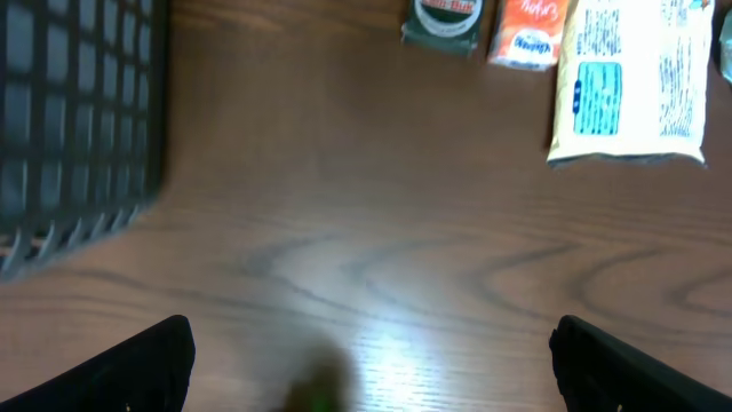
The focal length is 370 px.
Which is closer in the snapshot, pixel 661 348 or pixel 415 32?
pixel 415 32

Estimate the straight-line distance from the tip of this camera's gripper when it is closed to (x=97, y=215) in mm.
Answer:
231

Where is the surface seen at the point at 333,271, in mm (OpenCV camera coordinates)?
(-33, 60, 345)

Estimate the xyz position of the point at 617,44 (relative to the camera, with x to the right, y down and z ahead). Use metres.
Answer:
(0.200, -0.131, 0.296)

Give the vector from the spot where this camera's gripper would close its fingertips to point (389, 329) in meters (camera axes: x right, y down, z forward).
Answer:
(0.020, 0.081, 0.254)

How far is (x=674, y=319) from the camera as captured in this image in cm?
34.6

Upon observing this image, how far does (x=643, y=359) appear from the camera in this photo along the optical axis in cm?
7.0

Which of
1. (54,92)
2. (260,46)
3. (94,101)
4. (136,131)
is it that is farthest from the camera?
(260,46)

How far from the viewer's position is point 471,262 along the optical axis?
34.4 cm

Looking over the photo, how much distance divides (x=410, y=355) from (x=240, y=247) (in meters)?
0.188

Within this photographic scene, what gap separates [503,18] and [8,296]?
0.514 meters

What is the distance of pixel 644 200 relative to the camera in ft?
1.110

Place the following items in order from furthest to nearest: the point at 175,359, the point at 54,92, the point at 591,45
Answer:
the point at 591,45, the point at 54,92, the point at 175,359

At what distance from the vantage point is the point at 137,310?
349 millimetres

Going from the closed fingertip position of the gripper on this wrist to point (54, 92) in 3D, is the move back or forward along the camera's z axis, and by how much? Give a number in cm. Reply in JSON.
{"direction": "forward", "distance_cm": 9.9}

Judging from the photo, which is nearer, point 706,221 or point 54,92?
point 54,92

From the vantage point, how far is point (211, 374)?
35.4 cm

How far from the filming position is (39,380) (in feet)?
1.165

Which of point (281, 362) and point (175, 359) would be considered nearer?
point (175, 359)

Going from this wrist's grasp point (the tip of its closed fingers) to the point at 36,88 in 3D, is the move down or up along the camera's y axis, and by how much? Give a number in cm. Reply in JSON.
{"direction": "up", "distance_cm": 9.3}

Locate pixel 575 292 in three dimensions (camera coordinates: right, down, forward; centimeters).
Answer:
(19.4, 8.0, 34.6)

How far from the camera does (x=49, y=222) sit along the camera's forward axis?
200 millimetres

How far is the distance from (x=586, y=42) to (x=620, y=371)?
311 mm

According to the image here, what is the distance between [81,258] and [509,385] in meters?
0.423

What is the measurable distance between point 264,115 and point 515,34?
223 mm

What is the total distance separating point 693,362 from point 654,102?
0.822ft

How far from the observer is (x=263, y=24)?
32.9cm
